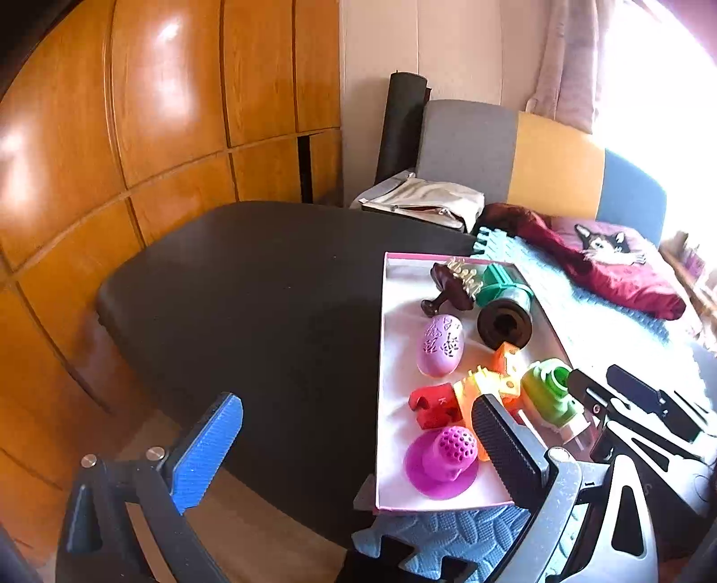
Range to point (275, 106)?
I'd say 814 mm.
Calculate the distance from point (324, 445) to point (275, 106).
It comes to 1129 mm.
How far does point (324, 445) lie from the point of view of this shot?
212 mm.
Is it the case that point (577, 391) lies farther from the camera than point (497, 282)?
No
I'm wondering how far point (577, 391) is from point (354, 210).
About 582 mm apart.
